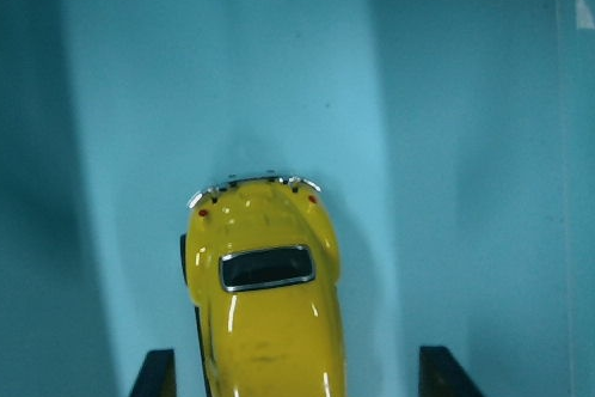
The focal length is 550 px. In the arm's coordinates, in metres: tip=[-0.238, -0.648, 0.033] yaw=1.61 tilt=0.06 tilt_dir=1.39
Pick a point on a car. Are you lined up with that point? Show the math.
Car: at (258, 244)
Where the gripper would land: (296, 377)
Offset right in the picture ≈ -0.010 m
Offset up in the picture ≈ 0.039 m
Picture right, in the arm's axes = (cos(yaw), sin(yaw)) = (cos(1.61), sin(1.61)) = (-0.039, 0.999)
Picture up, in the arm's axes = (-sin(yaw), cos(yaw)) = (-0.999, -0.039)
Move = offset right · picture right + offset up · picture up = -0.010 · (-0.039, 0.999) + 0.039 · (-0.999, -0.039) = (-0.039, -0.012) m
Target = tip + move = (-0.238, -0.648) + (-0.039, -0.012) = (-0.277, -0.660) m
Distance to move = √((-0.039)² + (-0.012)²) = 0.041 m
Lined up (within 0.02 m)? 0.041 ≥ 0.02, so no
